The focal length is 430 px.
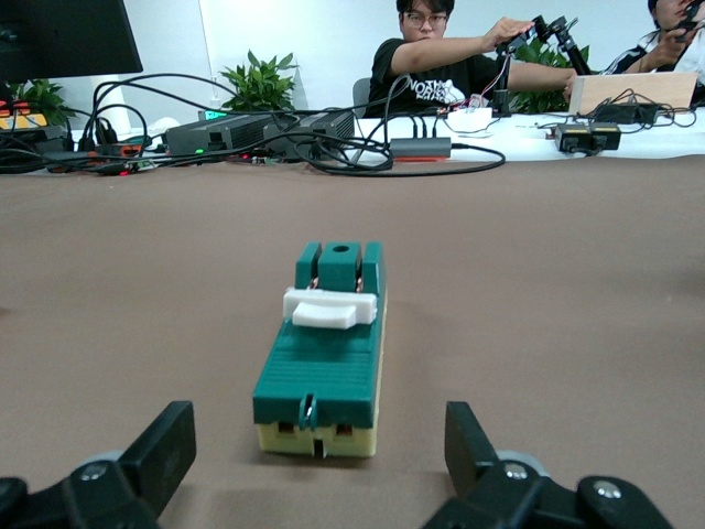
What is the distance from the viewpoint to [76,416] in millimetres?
186

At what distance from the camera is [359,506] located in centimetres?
14.1

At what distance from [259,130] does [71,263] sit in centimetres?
53.5

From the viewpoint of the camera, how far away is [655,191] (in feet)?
1.452

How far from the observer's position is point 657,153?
0.647 m

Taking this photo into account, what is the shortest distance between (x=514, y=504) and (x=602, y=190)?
0.452 meters

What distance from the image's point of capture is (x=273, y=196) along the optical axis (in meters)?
0.497

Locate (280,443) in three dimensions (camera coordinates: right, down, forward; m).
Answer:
(-0.028, 0.065, 0.160)

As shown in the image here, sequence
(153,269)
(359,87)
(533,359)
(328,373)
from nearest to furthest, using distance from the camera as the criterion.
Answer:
(328,373) < (533,359) < (153,269) < (359,87)

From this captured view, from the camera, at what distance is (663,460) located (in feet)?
0.496

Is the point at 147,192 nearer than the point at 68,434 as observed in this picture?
No

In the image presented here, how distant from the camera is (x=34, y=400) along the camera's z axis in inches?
7.73

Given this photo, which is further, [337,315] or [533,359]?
[533,359]

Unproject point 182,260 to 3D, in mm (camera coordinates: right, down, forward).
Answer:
(-139, -7, 342)

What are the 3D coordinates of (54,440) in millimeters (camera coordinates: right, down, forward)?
(-124, 70, 174)

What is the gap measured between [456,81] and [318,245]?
1824 millimetres

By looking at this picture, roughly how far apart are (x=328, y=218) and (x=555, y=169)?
0.322 metres

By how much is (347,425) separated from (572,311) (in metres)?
0.157

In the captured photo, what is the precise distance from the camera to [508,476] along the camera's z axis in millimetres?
104

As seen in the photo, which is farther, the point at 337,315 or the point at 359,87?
the point at 359,87

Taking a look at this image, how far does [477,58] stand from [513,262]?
1.823 m

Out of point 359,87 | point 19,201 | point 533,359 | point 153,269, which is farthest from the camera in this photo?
point 359,87

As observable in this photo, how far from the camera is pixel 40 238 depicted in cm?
40.7
